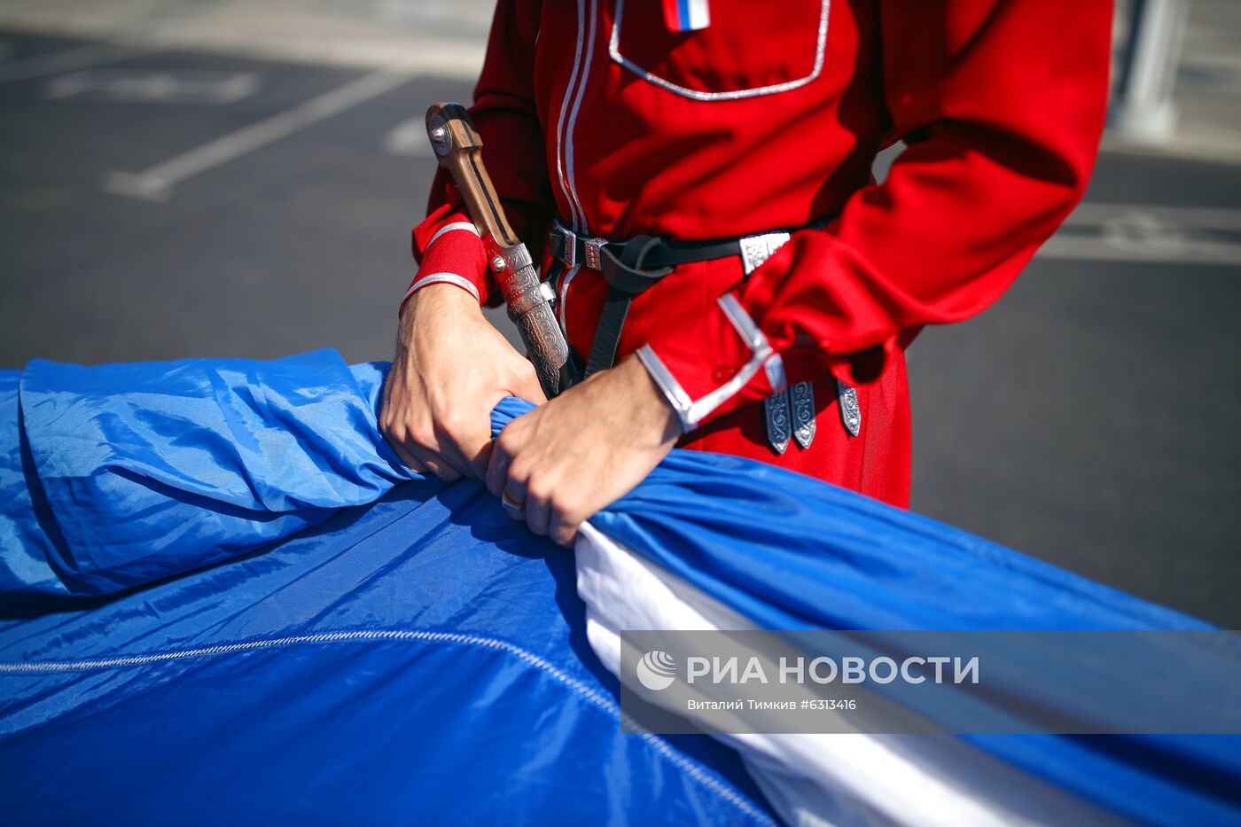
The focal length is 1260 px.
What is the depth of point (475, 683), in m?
0.668
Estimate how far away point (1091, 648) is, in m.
0.583
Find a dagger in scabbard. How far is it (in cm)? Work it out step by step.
Pixel: (502, 245)
Edges: (440, 103), (564, 389)
Size in the image = √((564 - 440)² + (389 - 103)²) = 312 px
True size ≈ 20.4 cm
Distance = focal length × true size / size in the image = 1260 × 20.4 / 312 = 82.4 cm
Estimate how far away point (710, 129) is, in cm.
68.2
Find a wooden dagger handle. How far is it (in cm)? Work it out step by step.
Pixel: (468, 167)
Edges: (437, 103), (505, 246)
Size in the image = √((505 - 437)² + (246 - 103)²) = 158 px
True size ≈ 10.4 cm
Distance = focal length × true size / size in the image = 1260 × 10.4 / 158 = 82.9 cm
